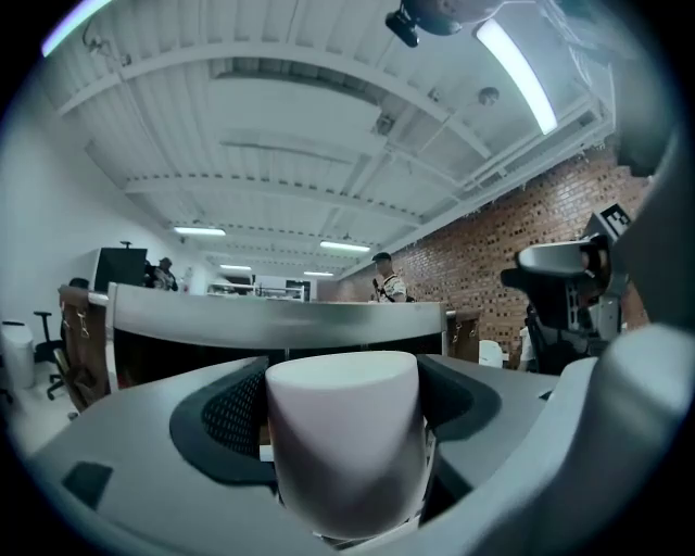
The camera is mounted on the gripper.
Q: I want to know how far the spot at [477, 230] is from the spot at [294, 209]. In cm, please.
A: Roughly 320.6 cm
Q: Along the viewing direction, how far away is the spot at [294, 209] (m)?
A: Roughly 2.953 m
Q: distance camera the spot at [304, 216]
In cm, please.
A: Roughly 324.7 cm
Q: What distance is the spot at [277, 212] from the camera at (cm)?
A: Roughly 303.6 cm
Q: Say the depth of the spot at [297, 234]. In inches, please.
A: Roughly 159.8 in
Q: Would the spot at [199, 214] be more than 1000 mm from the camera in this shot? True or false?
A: True
